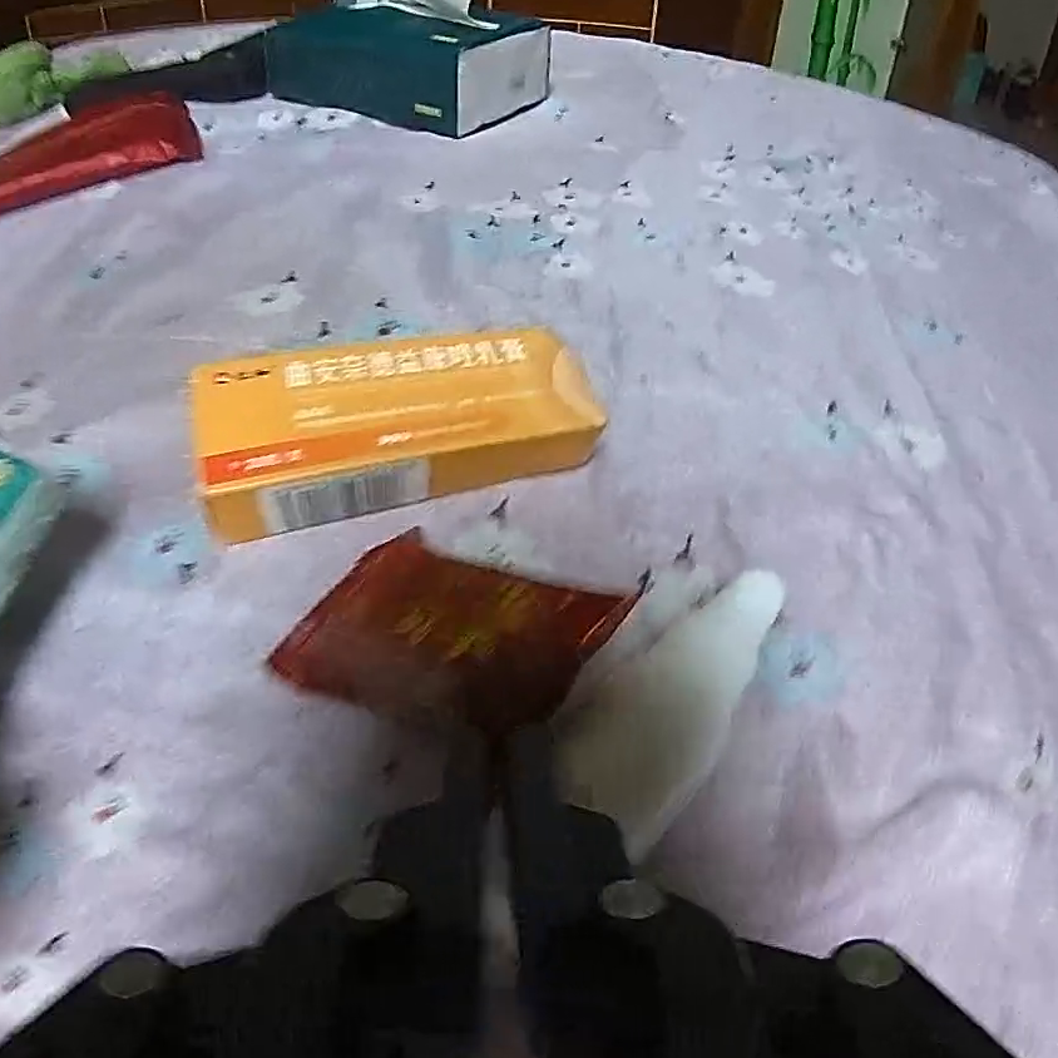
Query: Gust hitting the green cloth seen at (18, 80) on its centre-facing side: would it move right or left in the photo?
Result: Left.
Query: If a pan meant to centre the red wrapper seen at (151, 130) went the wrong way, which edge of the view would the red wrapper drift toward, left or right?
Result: Left.
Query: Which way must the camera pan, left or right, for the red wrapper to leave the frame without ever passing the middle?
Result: Right.
